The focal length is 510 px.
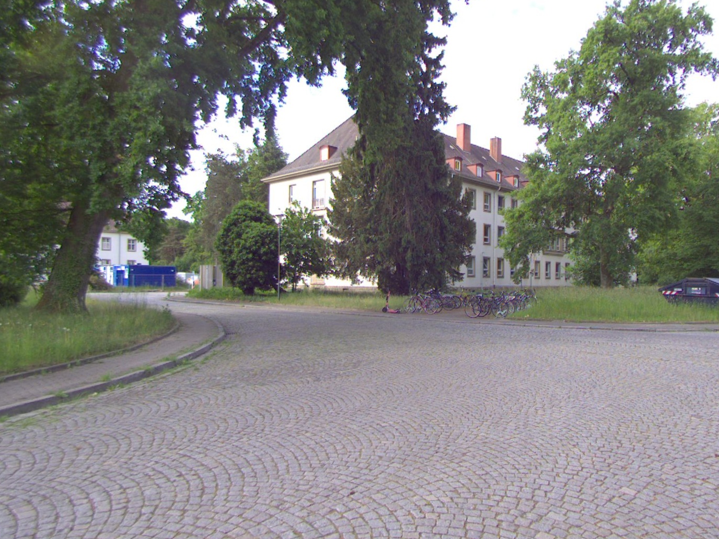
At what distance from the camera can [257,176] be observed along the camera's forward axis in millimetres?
60063

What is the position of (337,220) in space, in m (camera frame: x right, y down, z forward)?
(-1.38, -3.00, 33.19)

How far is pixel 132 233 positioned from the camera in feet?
39.1

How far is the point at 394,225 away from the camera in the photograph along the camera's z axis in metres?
30.6

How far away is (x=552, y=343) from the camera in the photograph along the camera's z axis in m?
11.0

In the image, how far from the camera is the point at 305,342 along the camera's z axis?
11.8 meters

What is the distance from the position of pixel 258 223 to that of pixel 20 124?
60.5 ft

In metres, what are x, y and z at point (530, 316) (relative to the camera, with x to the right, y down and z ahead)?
(6.69, 1.75, 19.70)

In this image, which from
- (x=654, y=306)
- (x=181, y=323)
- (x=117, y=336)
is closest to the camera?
(x=117, y=336)

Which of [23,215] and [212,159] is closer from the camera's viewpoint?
[23,215]

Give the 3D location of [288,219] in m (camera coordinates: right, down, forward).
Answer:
(-5.15, -3.54, 37.93)

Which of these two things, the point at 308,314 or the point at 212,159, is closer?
the point at 308,314

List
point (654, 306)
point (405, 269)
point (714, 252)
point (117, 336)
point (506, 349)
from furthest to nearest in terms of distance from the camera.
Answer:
point (714, 252)
point (405, 269)
point (654, 306)
point (117, 336)
point (506, 349)

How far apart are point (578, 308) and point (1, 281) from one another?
76.3ft

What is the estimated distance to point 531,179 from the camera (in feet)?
136

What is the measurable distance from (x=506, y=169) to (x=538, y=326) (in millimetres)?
54960

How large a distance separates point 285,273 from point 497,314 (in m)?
23.4

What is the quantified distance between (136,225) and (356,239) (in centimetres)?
2158

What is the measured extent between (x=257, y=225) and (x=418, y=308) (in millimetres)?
15809

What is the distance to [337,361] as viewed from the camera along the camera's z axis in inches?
367

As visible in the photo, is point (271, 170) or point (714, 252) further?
point (271, 170)

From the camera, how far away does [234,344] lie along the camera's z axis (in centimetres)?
1196

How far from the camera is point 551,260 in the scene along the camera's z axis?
67.8 metres
